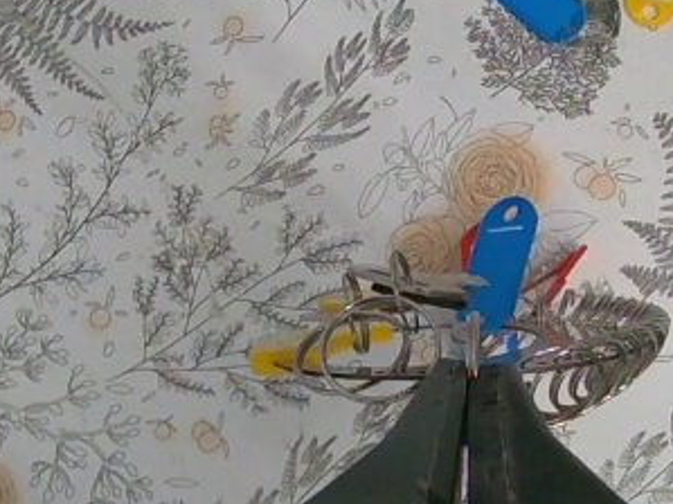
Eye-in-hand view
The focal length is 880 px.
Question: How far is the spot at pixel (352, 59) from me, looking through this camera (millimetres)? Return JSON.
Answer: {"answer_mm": 366}

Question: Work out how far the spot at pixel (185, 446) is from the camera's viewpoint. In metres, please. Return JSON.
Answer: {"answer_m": 0.379}

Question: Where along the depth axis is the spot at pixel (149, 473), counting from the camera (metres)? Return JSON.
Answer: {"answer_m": 0.382}

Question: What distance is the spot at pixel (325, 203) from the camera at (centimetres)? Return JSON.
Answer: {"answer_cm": 36.7}

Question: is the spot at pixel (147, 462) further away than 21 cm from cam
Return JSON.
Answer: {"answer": true}

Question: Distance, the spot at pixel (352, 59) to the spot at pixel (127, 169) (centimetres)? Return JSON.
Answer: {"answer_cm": 10.5}

